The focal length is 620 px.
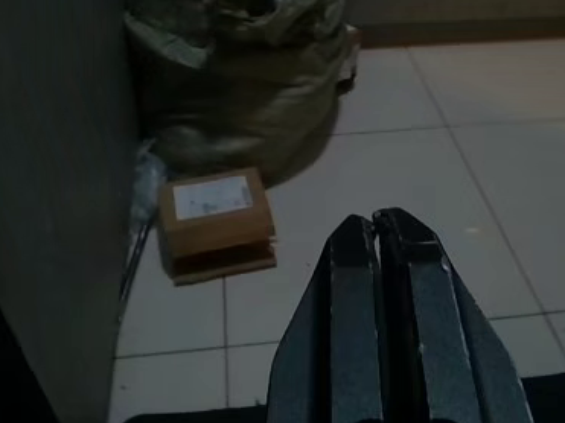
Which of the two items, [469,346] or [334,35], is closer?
[469,346]

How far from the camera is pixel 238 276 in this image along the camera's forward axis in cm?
119.1

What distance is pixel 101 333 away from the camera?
37.95 inches

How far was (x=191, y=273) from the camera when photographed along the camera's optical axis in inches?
46.81

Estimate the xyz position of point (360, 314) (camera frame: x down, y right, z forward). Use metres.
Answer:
(0.013, 0.010, 0.079)

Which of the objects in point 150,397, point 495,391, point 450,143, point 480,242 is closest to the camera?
point 495,391

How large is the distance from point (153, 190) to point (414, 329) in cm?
122.3

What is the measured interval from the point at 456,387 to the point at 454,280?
1.8 centimetres

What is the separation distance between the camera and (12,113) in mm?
613

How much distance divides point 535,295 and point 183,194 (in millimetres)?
682

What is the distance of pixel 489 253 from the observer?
47.62 inches

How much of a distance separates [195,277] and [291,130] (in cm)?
35.8

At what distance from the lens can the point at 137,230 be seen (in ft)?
4.107

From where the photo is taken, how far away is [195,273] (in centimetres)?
118.9

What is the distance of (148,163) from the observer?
129.5cm

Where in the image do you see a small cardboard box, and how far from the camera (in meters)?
(213, 219), 1.152 meters

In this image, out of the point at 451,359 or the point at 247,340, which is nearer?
the point at 451,359

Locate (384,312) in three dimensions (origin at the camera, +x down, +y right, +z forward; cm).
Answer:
(1.3, 1.4, 8.3)
